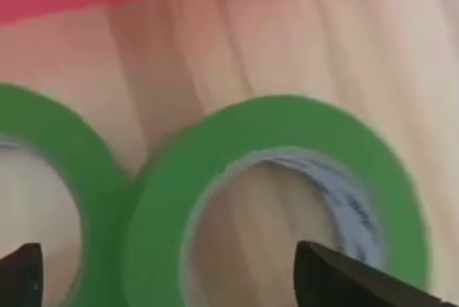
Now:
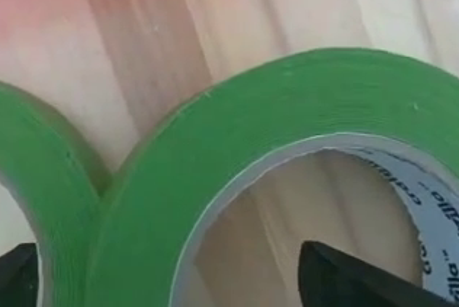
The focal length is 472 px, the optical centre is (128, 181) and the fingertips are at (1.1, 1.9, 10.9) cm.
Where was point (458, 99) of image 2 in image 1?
[359, 132]
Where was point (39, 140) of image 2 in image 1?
[88, 142]
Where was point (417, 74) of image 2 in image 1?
[334, 114]
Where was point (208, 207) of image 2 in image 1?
[205, 192]
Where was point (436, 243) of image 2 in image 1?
[349, 233]
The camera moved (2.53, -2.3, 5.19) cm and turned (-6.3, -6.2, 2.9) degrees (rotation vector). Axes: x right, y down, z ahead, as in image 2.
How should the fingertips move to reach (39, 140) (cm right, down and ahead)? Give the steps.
Match in image 1: (88, 142)
Lens distortion: small
Corrected for the turn = (88, 142) rotated by (6.3, 6.2, -2.9) degrees = (136, 90)
Parallax in x = 136 - 39 = 97 px
Pixels from centre = 136 - 128 = 8 px
Depth = (focal length * move right - pixels from centre * move ahead) / parallax = (472 * 2.53 - 8 * 5.19) / 97 = (1194.16 - 41.52) / 97 = 1152.64 / 97 = 11.9 cm
Right of the camera = (x - centre x) * depth / focal length = (39 - 128) * 11.9 / 472 = -2.2 cm
Down from the camera = (y - centre y) * depth / focal length = (140 - 181) * 11.9 / 472 = -1.0 cm
Offset = (right, down, depth) - fingertips = (-2.2, -1.0, 11.9) - (1.1, 1.9, 10.9) = (-3.3, -2.9, 1.0) cm
Between the fingers? no
